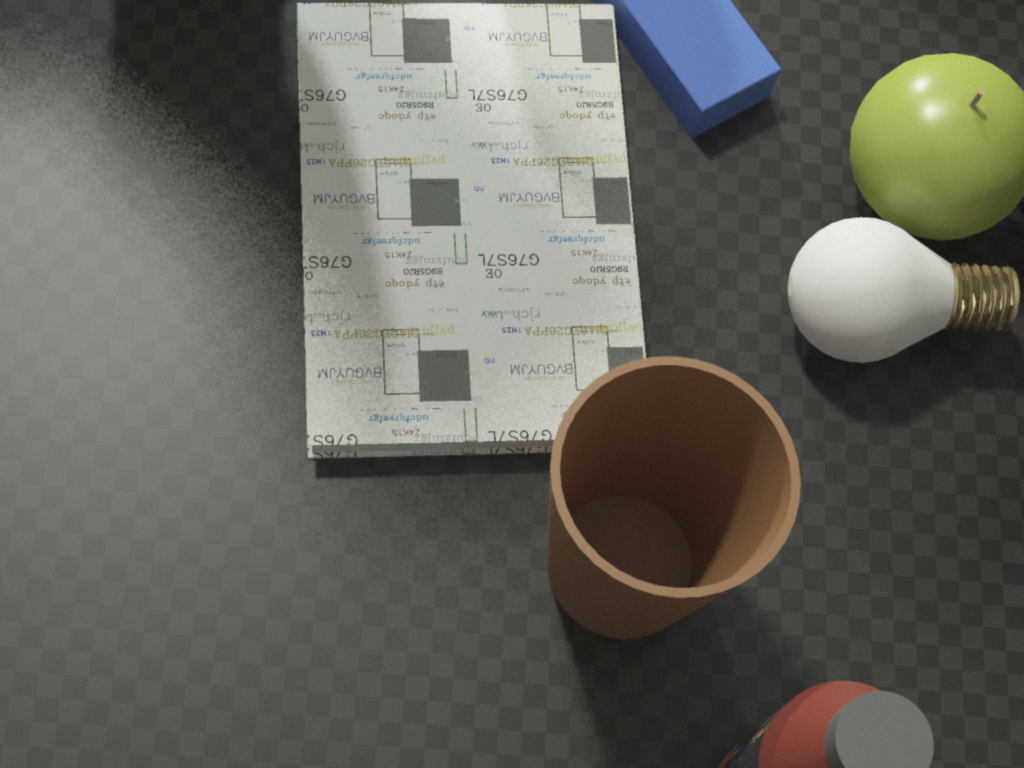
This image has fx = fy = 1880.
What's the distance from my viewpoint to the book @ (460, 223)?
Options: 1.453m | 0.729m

0.729m

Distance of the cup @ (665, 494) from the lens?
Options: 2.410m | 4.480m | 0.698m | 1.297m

0.698m

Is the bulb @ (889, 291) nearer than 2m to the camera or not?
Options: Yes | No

Yes

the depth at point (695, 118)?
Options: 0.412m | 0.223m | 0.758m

0.758m

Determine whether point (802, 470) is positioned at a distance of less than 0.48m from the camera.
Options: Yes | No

No

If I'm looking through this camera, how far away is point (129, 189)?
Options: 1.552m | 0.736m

0.736m

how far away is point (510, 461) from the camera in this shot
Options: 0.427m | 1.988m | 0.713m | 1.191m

0.713m

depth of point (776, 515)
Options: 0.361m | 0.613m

0.613m

